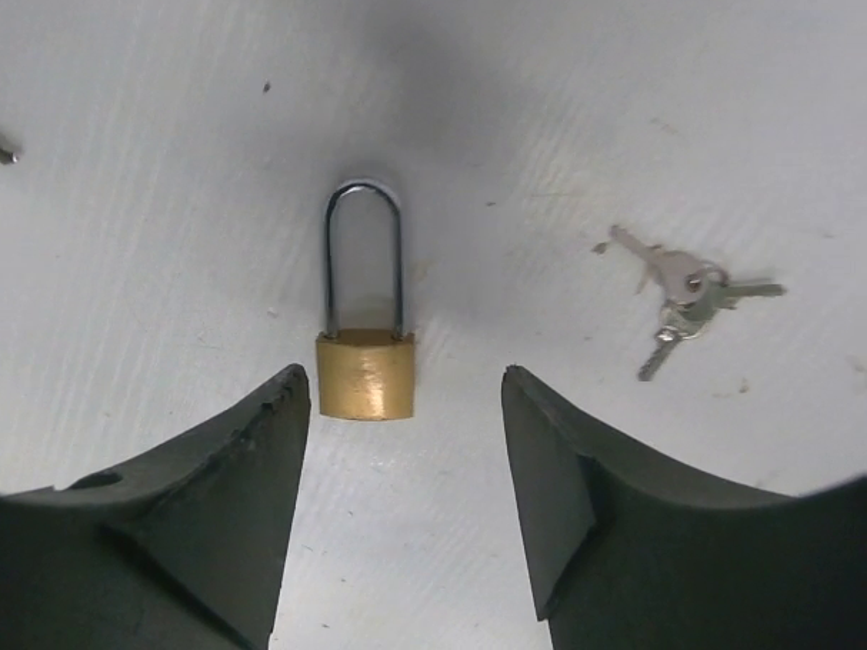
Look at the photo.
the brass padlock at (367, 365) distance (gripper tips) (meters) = 0.02
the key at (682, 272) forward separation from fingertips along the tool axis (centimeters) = 3
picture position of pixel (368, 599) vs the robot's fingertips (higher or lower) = lower
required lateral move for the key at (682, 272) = right
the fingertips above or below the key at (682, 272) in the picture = below
